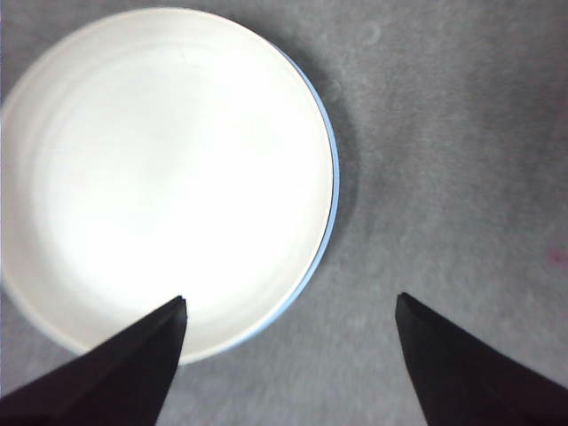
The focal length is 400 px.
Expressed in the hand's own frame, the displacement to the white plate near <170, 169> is 8 cm to the left, 0 cm up and 15 cm forward.
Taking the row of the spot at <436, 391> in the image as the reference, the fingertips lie above it.
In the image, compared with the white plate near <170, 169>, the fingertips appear lower.
